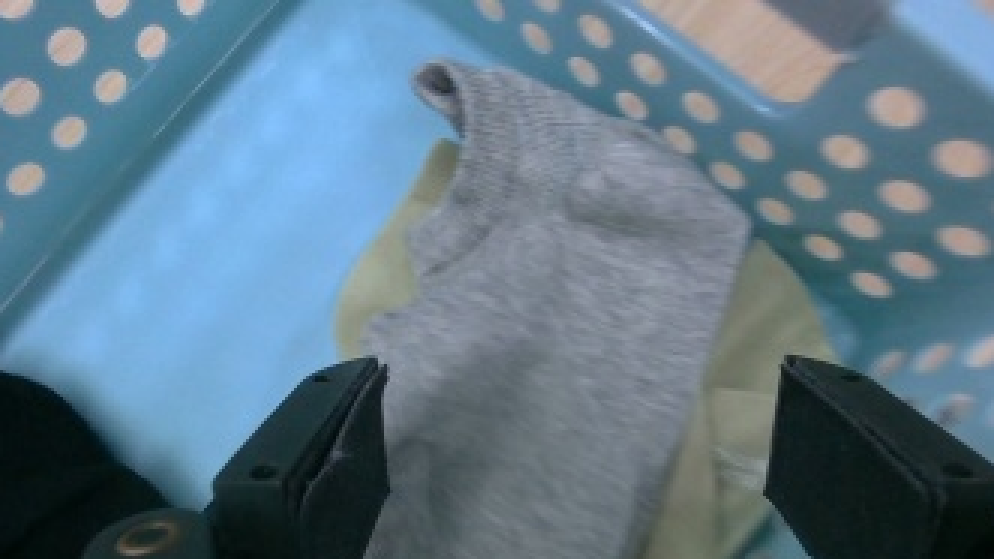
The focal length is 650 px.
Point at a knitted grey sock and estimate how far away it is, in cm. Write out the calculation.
Location: (575, 247)
Edge pixels: (368, 341), (689, 403)
Apparent size = sqrt((689 - 368)**2 + (403 - 341)**2) = 327 px
Physical size ~ 7.4 cm
Distance = focal length * physical size / apparent size = 650 * 7.4 / 327 = 14.7 cm
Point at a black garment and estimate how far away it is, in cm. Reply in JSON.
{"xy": [4, 485], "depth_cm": 14.9}
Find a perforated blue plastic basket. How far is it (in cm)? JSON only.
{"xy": [151, 154], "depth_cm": 17.5}
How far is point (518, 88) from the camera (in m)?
0.15
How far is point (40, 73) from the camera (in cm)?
14.2
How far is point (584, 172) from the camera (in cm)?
14.9
